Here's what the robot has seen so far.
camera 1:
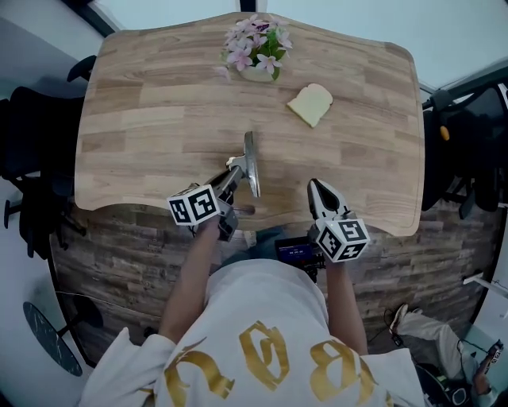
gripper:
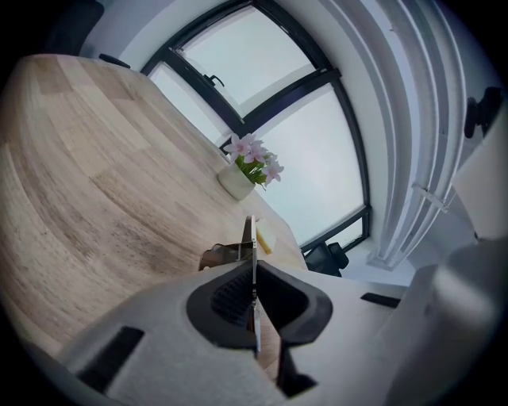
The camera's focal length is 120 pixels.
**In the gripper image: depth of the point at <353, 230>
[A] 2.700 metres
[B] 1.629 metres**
[B]

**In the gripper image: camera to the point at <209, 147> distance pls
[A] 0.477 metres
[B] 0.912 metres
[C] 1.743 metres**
[A]

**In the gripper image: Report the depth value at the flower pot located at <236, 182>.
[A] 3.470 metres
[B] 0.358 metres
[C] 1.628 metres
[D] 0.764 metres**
[B]

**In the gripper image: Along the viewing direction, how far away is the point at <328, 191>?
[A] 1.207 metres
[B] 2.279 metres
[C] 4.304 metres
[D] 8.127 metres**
[A]

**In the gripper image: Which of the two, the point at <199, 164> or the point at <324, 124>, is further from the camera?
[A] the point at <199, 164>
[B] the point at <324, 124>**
[B]

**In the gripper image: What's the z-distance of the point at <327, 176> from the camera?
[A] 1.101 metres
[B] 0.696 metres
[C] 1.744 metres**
[A]

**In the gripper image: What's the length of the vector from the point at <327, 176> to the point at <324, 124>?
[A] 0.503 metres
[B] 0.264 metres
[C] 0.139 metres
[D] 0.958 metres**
[A]

